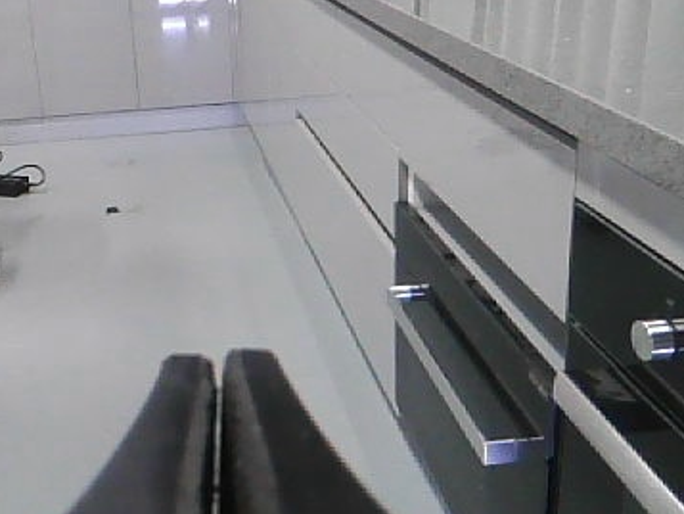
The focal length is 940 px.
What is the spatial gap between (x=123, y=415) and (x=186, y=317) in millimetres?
591

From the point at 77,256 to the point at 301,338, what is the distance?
0.849 metres

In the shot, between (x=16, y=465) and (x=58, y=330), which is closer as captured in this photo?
(x=16, y=465)

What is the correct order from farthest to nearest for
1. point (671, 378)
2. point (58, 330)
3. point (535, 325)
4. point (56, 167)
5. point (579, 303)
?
point (56, 167) > point (58, 330) > point (535, 325) > point (579, 303) > point (671, 378)

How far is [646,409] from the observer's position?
2.728 ft

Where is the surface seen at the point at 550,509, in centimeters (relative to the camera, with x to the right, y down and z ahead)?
(20.0, 24.5, 99.4)

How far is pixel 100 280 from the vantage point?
98.74 inches

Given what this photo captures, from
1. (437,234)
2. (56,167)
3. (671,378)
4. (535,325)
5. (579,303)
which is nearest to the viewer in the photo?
(671,378)

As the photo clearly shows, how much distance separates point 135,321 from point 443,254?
0.927m

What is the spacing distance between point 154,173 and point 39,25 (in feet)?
2.760

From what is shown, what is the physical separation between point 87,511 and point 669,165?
0.691m

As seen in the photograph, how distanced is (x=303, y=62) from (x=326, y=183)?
29.3 cm

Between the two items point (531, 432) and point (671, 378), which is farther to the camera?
point (531, 432)

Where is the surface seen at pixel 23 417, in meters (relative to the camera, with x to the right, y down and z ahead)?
(-0.583, 0.296, 1.719)

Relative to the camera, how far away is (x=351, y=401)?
1.925 metres

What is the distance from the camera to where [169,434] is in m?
0.096

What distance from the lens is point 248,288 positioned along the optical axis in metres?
2.442

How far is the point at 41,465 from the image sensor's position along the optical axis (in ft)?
5.225

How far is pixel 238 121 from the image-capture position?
13.052ft

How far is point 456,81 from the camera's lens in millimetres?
1173

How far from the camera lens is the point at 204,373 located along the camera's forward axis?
109 mm

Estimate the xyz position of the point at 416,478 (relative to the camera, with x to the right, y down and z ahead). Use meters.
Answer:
(0.110, 0.336, 1.515)

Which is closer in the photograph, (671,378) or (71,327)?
(671,378)
